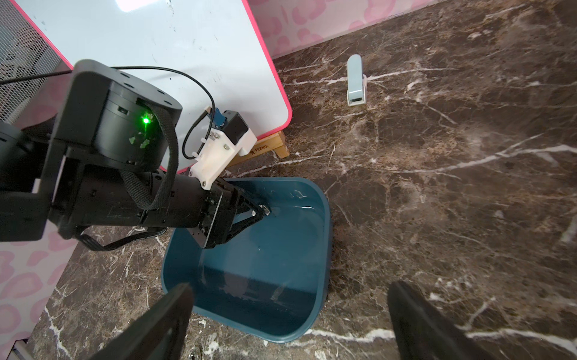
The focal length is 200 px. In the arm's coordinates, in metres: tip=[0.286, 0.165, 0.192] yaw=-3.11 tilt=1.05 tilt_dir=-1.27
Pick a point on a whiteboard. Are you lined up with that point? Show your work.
Whiteboard: at (201, 38)
Going straight down, the gripper lands at: (352, 302)
Offset right in the picture ≈ -0.115 m
Offset up in the picture ≈ 0.278 m
Picture right, in the arm's axes = (cos(yaw), sin(yaw)) = (cos(-3.11), sin(-3.11)) = (-1.000, -0.032)
Picture up, in the arm's axes = (-sin(yaw), cos(yaw)) = (0.032, -1.000)
Move = offset right × picture right + offset up × picture up = -0.115 × (-1.000, -0.032) + 0.278 × (0.032, -1.000) = (0.124, -0.274) m
Target = tip + move = (0.286, 0.165) + (0.124, -0.274) = (0.410, -0.109) m
Distance to move = √(0.124² + (-0.274)²) = 0.301 m
Lined up (within 0.02 m)? 0.301 ≥ 0.02, so no
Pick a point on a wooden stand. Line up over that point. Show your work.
Wooden stand: at (271, 143)
Going straight down, the gripper lands at: (352, 302)
Offset right in the picture ≈ -0.081 m
Offset up in the picture ≈ 0.203 m
Picture right, in the arm's axes = (cos(yaw), sin(yaw)) = (cos(-3.11), sin(-3.11)) = (-1.000, -0.032)
Picture up, in the arm's axes = (-sin(yaw), cos(yaw)) = (0.032, -1.000)
Move = offset right × picture right + offset up × picture up = -0.081 × (-1.000, -0.032) + 0.203 × (0.032, -1.000) = (0.087, -0.200) m
Target = tip + move = (0.286, 0.165) + (0.087, -0.200) = (0.373, -0.035) m
Distance to move = √(0.087² + (-0.200)²) = 0.218 m
Lined up to begin with (within 0.02 m)? 0.218 ≥ 0.02, so no
